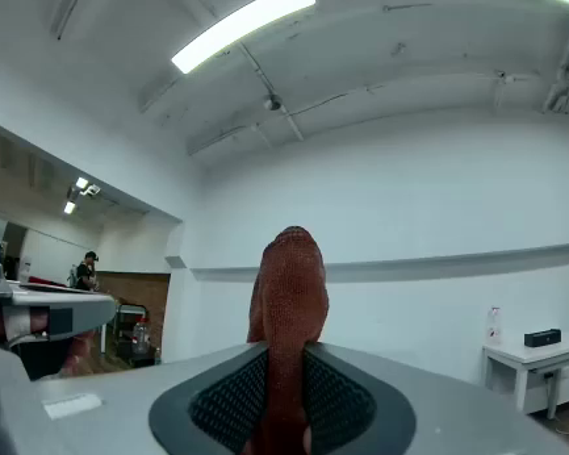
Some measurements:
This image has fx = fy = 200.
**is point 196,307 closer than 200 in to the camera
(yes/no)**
Yes.

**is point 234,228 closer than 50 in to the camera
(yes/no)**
No.

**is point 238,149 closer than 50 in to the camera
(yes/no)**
No.

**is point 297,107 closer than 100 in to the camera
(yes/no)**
Yes.

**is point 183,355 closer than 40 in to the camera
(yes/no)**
No.

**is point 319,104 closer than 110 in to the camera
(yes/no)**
Yes.

